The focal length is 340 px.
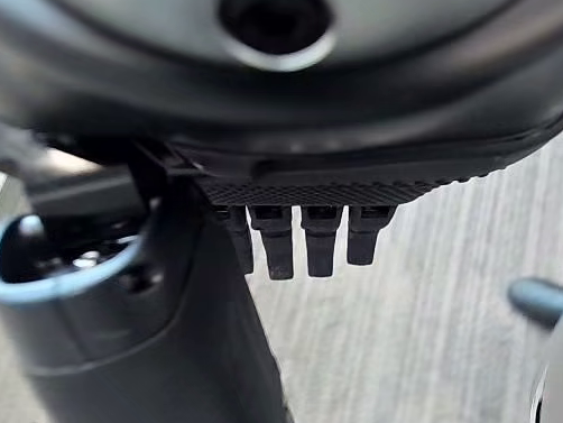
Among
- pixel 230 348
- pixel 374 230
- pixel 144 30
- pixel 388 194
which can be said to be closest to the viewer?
pixel 144 30

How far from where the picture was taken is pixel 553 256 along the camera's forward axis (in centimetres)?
50.0

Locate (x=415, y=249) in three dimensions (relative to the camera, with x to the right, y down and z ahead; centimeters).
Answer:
(23.5, 6.8, 57.8)

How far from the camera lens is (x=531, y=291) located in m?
0.50

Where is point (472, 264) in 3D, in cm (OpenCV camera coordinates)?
(31.6, 8.8, 53.8)

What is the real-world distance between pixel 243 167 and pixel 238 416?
4.9 centimetres

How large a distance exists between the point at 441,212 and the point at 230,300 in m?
0.59

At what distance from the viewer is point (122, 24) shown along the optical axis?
0.04m

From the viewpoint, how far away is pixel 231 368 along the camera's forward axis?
6.5cm

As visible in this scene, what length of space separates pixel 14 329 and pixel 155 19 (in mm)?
46

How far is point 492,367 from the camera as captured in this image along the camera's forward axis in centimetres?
48.9

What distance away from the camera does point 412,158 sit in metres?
0.07

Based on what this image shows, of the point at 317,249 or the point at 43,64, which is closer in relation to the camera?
the point at 43,64

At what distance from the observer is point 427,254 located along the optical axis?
0.57 metres

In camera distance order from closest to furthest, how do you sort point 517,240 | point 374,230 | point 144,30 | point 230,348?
point 144,30 < point 230,348 < point 374,230 < point 517,240

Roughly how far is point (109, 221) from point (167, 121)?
0.02m

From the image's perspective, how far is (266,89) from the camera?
49mm

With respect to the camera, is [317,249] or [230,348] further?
[317,249]

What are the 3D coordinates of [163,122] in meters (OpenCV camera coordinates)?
(-0.017, -0.013, 0.051)

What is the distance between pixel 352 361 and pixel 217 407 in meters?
0.57

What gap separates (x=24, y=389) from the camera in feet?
2.72

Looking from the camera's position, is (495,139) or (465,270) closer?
(495,139)

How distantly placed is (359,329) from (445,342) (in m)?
0.14
